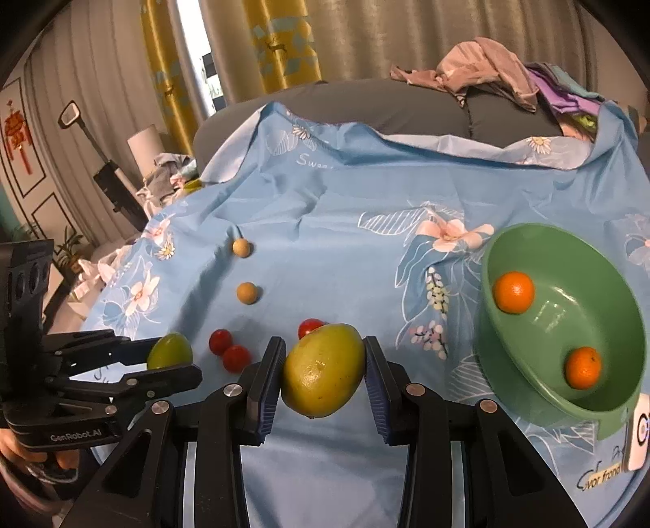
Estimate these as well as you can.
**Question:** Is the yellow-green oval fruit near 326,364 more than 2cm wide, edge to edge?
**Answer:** yep

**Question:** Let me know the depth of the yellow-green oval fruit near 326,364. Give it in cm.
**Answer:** about 9.5cm

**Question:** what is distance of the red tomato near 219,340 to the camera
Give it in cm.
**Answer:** about 23.9cm

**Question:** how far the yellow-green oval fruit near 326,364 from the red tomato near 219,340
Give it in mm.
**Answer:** about 183mm

